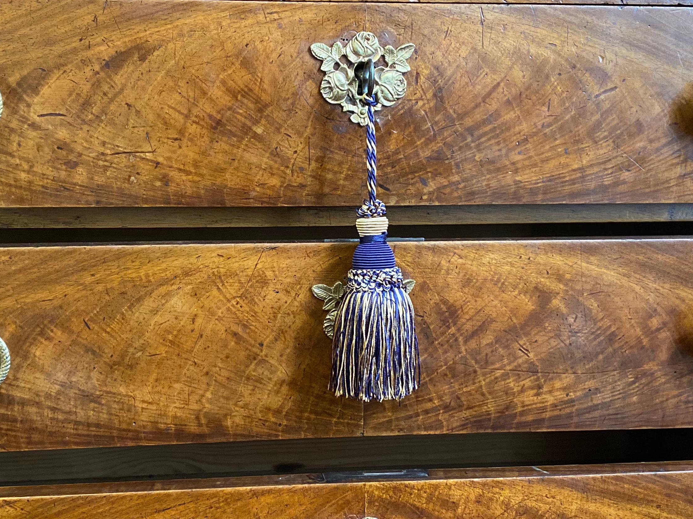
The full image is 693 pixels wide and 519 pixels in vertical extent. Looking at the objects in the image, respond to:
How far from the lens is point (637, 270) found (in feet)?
2.14

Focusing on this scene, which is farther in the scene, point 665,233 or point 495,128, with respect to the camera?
point 665,233

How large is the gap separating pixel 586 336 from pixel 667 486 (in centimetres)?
13

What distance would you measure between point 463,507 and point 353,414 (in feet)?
0.36

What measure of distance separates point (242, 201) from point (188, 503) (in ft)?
0.75

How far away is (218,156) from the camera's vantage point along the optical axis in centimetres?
62

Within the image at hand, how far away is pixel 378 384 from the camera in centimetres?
59

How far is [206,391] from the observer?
2.06 feet

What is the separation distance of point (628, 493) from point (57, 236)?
534 millimetres

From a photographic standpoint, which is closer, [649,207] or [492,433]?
[649,207]

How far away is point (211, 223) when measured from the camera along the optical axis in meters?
0.66

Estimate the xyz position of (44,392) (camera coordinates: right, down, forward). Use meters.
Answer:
(-0.22, 0.10, 0.61)

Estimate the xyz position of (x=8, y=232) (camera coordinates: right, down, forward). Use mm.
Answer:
(-312, -25, 765)

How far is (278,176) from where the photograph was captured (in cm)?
63

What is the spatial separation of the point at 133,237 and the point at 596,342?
1.44ft

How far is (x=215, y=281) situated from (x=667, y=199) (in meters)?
0.36

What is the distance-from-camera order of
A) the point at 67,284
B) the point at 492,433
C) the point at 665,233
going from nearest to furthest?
the point at 67,284
the point at 665,233
the point at 492,433

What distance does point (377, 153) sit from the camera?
2.07 ft

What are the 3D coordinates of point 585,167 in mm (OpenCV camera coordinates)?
(184, -72, 650)

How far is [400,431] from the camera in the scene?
66 centimetres

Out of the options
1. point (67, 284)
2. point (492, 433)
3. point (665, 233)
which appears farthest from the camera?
point (492, 433)

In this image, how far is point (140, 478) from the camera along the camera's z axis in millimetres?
900

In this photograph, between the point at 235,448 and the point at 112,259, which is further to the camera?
the point at 235,448
